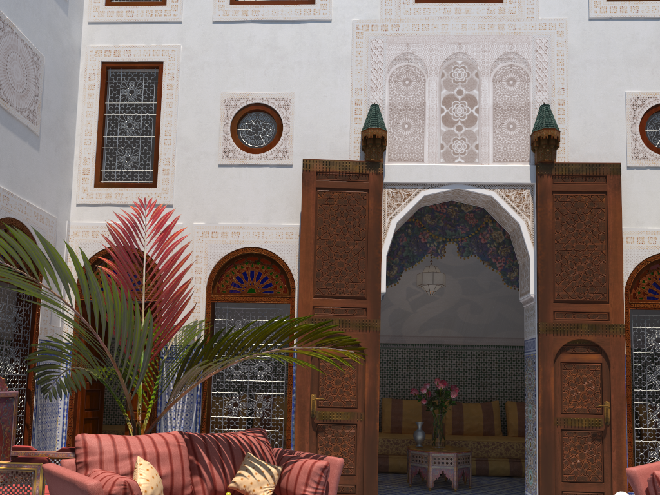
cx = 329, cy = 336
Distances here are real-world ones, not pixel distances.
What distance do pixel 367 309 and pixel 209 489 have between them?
167cm

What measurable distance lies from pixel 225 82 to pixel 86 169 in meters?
1.22

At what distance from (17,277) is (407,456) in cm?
343

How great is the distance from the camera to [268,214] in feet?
13.4

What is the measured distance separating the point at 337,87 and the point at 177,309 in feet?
7.09

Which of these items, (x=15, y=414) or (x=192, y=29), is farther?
(x=192, y=29)

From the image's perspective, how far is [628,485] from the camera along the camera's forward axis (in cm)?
381

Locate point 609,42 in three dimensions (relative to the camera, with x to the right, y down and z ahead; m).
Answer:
(2.02, -2.13, 4.09)

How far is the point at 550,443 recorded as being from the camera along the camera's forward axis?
3798 millimetres

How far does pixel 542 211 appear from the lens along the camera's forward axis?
3.93 metres

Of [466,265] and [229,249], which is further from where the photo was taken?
[466,265]

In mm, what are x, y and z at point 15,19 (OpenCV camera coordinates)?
(-1930, -1951, 3467)

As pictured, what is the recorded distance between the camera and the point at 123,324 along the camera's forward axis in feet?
9.48

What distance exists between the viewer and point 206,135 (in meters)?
4.17

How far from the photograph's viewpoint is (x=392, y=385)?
6237 millimetres

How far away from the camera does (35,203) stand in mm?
3711

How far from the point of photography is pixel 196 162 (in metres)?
4.16

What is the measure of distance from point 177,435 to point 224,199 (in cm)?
194

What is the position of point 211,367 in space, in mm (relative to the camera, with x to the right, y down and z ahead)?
(-620, 162, 2943)

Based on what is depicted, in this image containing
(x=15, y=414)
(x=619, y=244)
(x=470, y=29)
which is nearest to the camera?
(x=15, y=414)

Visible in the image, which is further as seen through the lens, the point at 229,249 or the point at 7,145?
the point at 229,249

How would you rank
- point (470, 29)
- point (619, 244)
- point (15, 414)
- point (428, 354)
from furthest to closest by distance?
1. point (428, 354)
2. point (470, 29)
3. point (619, 244)
4. point (15, 414)

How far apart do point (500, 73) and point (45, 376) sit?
382 cm
